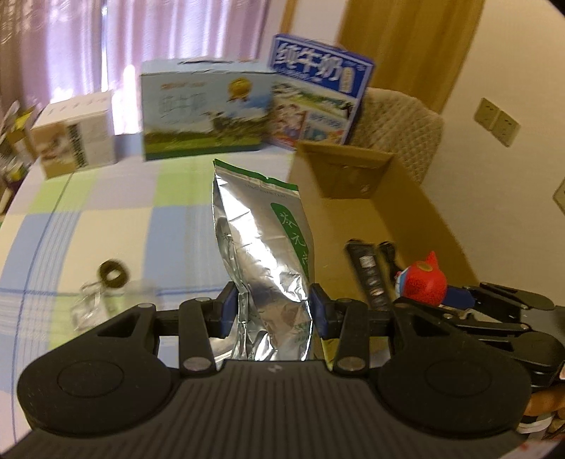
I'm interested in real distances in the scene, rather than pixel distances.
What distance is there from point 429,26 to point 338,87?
42.6 cm

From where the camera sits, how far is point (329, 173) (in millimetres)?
497

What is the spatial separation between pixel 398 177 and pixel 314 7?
592 mm

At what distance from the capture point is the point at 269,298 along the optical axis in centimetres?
13.6

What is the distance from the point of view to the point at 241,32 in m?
1.082

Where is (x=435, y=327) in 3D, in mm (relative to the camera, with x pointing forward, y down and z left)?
(74, 35, -55)

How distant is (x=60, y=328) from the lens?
255 mm

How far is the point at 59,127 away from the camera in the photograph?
363 mm

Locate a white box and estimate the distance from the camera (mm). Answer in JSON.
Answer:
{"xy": [74, 138], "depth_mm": 398}

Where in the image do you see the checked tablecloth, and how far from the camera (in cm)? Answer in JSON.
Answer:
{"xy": [106, 226], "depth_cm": 38.8}

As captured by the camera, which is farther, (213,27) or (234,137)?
(213,27)

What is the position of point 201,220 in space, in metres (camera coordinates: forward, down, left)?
(0.444, -0.008, 0.126)

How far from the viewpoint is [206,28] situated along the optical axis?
3.385 ft

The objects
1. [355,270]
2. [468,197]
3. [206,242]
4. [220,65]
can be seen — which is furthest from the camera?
[468,197]

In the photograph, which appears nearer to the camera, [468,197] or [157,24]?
[468,197]

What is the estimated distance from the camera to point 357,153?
1.539 feet

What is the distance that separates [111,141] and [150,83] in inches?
6.02

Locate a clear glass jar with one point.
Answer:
(102, 293)

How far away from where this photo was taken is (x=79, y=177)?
17.57 inches

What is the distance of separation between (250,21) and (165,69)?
97.0cm
